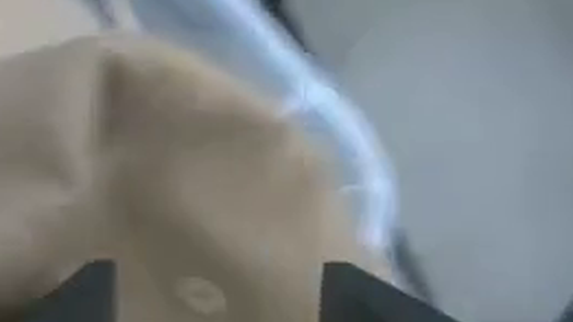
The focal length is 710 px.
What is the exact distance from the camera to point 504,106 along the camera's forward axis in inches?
90.81

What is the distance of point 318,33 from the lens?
6.038 ft

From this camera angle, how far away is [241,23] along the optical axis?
0.250m

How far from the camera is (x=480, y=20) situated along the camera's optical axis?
2.312 metres

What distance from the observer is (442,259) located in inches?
76.55

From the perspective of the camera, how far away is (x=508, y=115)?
231.4cm

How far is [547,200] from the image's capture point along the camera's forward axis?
2.345 m

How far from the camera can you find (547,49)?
2.533 meters

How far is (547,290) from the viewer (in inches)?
87.83

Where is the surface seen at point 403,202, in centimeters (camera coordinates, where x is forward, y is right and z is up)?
(190.3, 29.0, -10.8)
